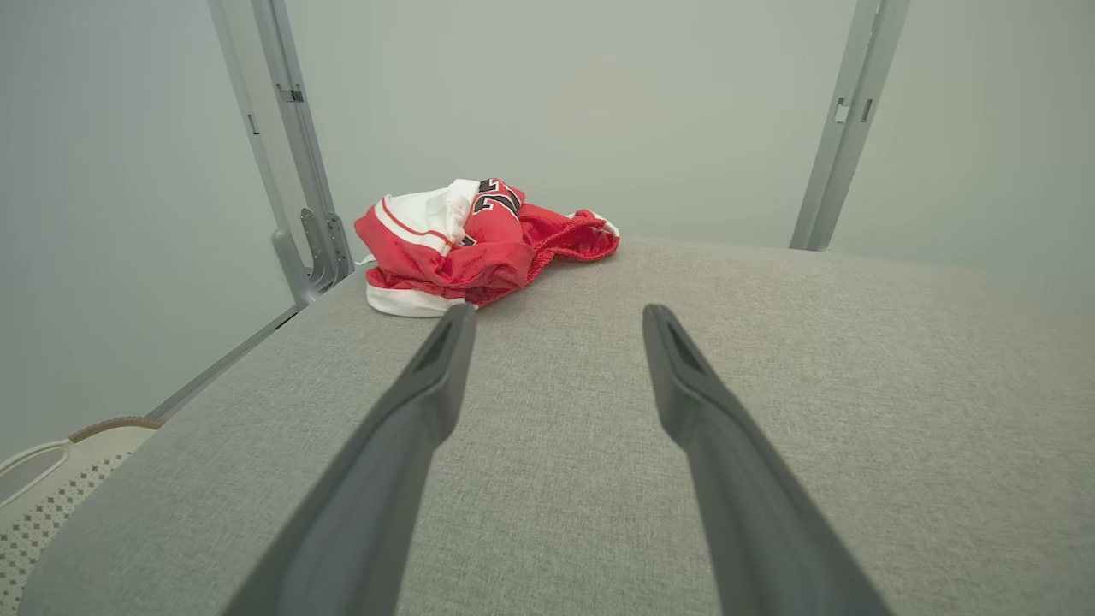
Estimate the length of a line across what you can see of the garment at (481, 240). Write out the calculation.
True size ≈ 21.5 cm
Endpoints: (376, 262), (598, 216)
Size in the image = √((598 - 376)² + (262 - 216)²) = 227 px
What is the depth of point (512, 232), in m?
0.34
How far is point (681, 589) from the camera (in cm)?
17.8
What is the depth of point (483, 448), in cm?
23.5
